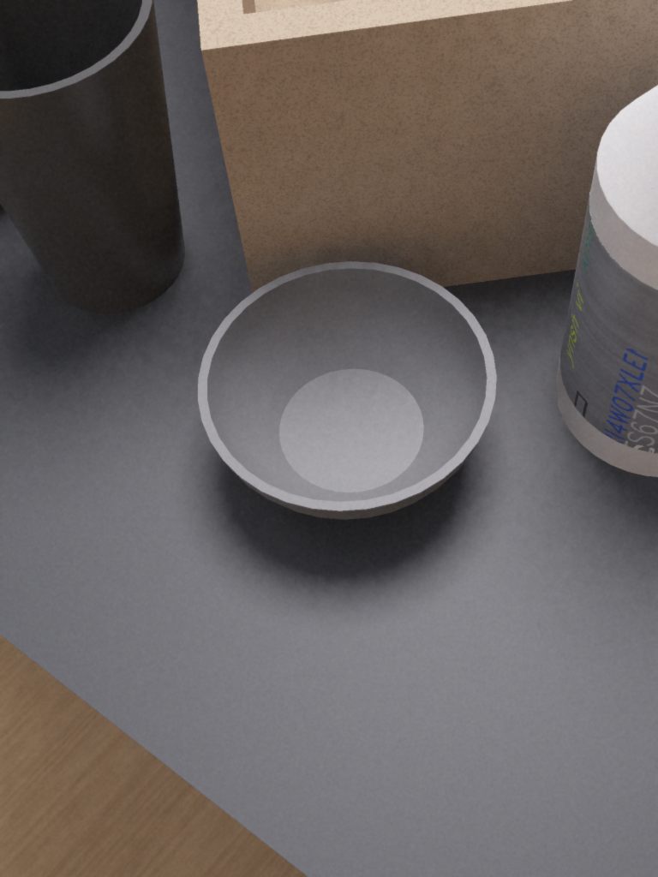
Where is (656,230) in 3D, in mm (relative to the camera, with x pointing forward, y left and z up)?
(279, -82, 52)

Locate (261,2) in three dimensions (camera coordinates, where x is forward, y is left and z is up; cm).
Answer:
(50.0, 3.0, 19.6)

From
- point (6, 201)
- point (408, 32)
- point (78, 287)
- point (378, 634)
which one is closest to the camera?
point (408, 32)

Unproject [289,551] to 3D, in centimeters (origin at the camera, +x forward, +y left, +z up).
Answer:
(36.3, 1.3, -3.7)

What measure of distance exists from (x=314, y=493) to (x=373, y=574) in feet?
0.107

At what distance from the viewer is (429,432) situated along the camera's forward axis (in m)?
0.375

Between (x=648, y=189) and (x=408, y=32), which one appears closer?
(x=648, y=189)

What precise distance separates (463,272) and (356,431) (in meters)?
0.076

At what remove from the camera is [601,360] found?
0.332 metres

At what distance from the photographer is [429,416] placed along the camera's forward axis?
37.8 cm

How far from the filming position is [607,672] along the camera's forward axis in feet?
1.097

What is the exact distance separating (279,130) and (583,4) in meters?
0.095

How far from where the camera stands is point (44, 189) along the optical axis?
35.2cm

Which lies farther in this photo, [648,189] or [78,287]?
[78,287]

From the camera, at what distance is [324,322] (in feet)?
1.275

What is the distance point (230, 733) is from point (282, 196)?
0.171 metres

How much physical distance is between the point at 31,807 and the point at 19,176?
734mm

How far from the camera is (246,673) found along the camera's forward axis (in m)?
0.342

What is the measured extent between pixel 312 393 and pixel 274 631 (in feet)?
0.285

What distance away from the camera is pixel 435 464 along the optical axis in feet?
1.184

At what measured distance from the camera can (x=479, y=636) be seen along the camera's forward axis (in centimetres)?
34.3

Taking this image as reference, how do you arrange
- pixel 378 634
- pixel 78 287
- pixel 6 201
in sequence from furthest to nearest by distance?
1. pixel 78 287
2. pixel 6 201
3. pixel 378 634
